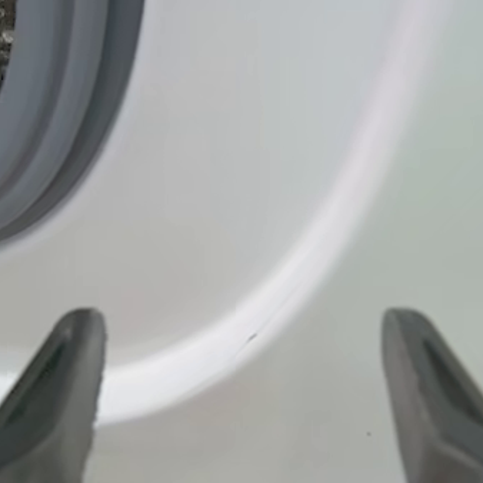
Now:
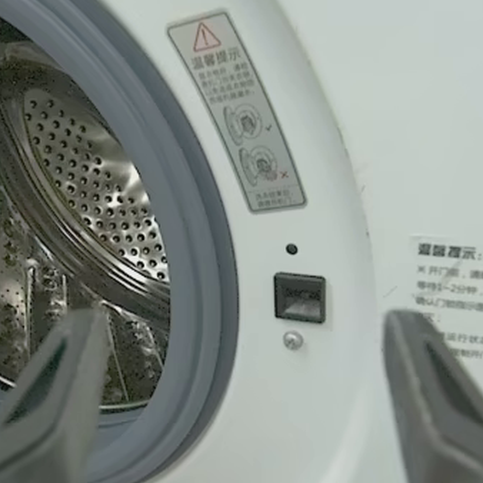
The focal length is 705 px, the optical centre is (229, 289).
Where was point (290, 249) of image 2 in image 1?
out of view
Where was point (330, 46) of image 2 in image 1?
out of view
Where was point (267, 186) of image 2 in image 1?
out of view
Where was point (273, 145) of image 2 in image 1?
out of view
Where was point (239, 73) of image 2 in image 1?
out of view
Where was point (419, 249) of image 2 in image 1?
out of view
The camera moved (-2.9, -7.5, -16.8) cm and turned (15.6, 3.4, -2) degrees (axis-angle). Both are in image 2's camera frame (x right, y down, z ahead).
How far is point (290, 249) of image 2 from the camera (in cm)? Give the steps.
Match in image 1: out of view, so can't triangulate
Depth ≈ 30.1 cm
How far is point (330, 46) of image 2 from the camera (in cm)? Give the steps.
Match in image 1: out of view, so can't triangulate
Depth ≈ 23.9 cm
